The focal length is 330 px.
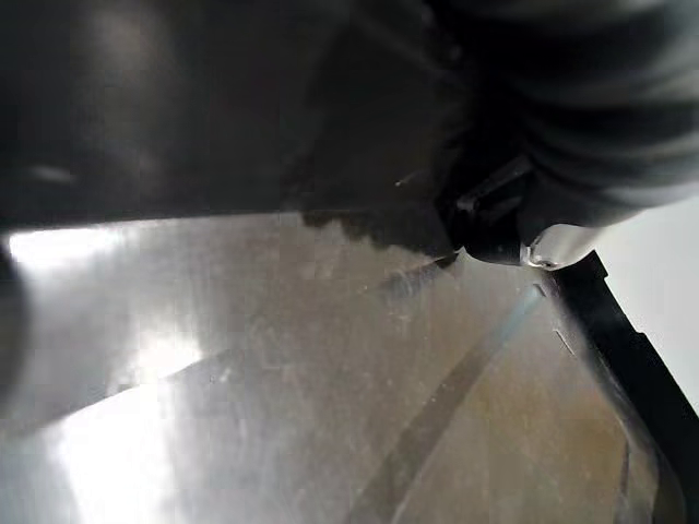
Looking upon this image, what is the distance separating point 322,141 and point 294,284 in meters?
0.033

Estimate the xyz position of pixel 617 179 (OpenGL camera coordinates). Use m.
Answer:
(0.048, 0.018, -0.062)

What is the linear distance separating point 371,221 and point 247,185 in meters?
0.042

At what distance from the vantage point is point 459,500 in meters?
0.091

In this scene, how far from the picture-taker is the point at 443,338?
0.108 m

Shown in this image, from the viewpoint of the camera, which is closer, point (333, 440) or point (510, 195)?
point (333, 440)

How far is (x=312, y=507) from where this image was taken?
0.223ft

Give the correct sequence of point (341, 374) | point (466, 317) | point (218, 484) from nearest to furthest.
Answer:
point (218, 484)
point (341, 374)
point (466, 317)

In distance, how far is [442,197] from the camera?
116 mm

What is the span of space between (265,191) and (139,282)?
31mm

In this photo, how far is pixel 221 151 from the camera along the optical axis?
0.060 metres

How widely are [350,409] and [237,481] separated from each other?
0.028 metres

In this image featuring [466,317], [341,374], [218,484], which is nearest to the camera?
[218,484]

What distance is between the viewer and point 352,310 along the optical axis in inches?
3.48

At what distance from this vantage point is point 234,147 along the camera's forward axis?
61 millimetres

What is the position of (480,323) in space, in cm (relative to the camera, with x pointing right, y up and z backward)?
(4.4, -1.8, -12.1)

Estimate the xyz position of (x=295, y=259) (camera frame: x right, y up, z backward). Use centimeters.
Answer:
(-1.6, 0.3, -8.1)

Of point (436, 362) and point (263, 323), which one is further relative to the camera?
point (436, 362)

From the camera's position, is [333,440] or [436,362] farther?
[436,362]

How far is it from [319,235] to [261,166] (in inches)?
1.01

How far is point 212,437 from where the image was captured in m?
0.060

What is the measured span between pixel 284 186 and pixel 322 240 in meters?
0.019

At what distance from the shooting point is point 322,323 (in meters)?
0.082
